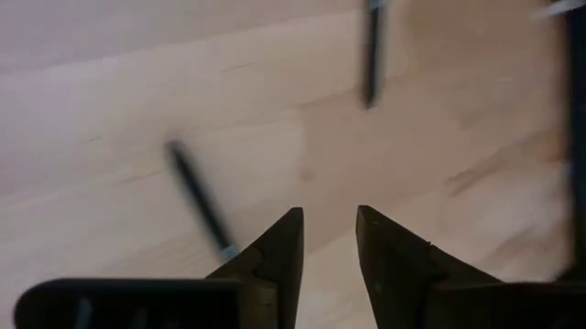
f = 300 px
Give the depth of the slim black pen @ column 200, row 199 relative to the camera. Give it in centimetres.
16.2 centimetres
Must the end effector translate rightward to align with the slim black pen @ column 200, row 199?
No
